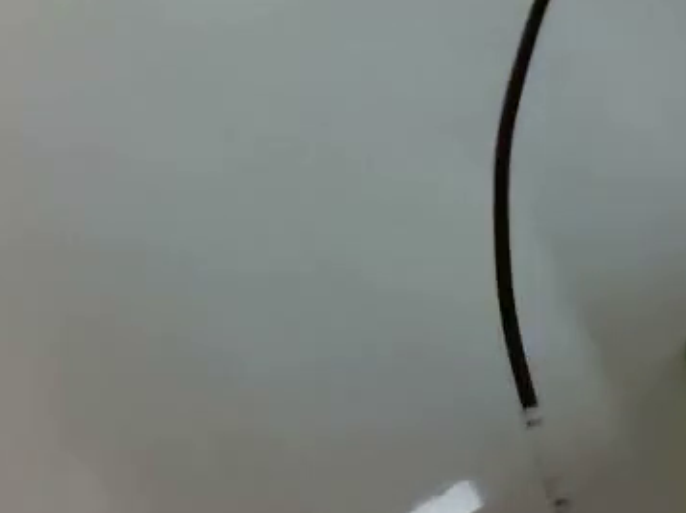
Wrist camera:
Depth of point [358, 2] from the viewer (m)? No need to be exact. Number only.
0.16
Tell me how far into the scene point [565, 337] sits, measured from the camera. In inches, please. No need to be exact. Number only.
6
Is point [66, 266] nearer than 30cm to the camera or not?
Yes.
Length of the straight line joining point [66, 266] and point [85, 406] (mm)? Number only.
18
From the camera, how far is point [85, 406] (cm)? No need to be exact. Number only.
15
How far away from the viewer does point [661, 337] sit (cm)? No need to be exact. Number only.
16
